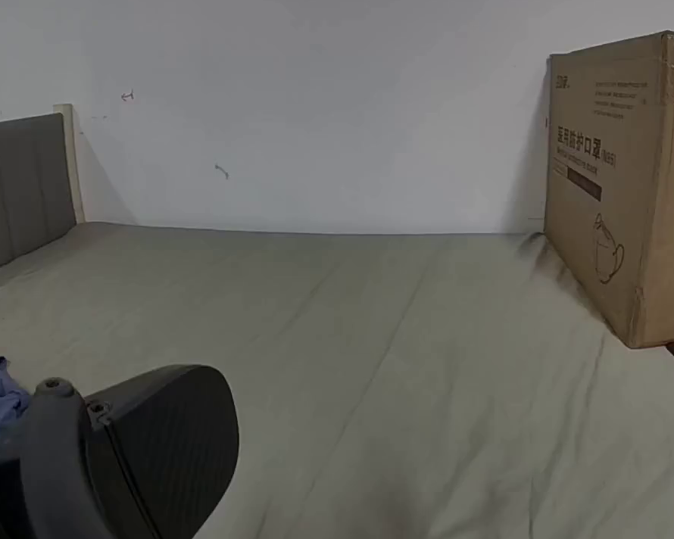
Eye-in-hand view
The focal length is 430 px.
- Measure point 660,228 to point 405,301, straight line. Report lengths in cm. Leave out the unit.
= 47.5
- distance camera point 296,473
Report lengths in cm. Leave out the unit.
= 47.3
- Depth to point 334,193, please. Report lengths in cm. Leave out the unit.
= 118.7
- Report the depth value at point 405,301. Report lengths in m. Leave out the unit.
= 0.821
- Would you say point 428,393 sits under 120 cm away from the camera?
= yes
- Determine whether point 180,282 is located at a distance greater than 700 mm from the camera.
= yes
